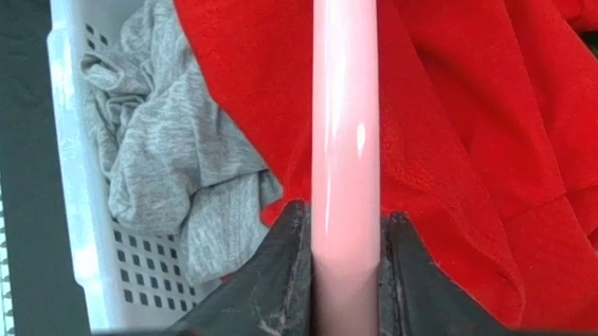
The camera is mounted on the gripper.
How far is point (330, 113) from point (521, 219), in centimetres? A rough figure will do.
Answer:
My estimate is 20 centimetres.
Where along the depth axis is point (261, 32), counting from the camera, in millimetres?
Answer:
332 millimetres, roughly.
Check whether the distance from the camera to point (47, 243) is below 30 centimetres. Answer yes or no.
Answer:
no
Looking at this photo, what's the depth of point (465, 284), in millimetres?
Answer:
It's roughly 269 millimetres from the lens.
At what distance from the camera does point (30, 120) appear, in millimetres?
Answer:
I'd say 462 millimetres.
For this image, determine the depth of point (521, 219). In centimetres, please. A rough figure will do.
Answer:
About 29 centimetres.
